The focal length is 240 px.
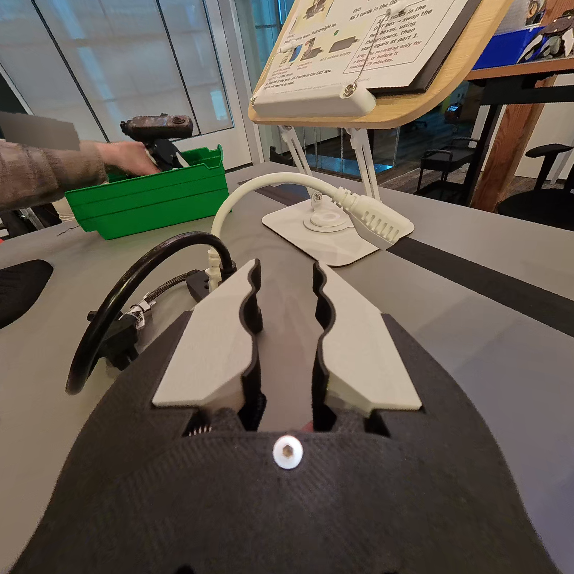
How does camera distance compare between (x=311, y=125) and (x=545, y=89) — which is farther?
(x=545, y=89)

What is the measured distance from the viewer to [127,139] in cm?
395.4

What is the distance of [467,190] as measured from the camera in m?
1.600

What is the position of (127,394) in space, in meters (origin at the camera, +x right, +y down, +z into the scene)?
(-0.043, 0.029, 0.064)

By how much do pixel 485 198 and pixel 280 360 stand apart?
2790 millimetres

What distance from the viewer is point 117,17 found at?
10.874ft

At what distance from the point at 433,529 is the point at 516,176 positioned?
165.19 inches

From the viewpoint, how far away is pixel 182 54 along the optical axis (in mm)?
3845

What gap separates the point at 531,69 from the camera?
0.929 metres

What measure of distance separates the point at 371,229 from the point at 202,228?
370 mm

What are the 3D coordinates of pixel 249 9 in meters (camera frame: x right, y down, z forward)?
(-0.594, -4.393, 3.811)

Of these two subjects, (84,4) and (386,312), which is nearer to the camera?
(386,312)

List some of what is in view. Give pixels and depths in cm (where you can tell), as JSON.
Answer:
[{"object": "braided cable", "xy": [167, 285]}, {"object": "white document stand", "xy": [326, 242], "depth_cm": 35.7}, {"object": "black power strip", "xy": [198, 281], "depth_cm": 28.4}, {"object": "white cord", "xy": [248, 189]}, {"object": "grey table", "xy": [465, 341], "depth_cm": 20.5}, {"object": "green bin", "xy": [149, 201], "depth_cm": 46.0}]

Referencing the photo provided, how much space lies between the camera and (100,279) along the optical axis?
37.3 cm

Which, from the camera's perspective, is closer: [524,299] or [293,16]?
[524,299]

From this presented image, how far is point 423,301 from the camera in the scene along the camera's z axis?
247mm

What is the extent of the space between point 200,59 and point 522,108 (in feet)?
15.035

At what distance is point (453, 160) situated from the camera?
169.1 centimetres
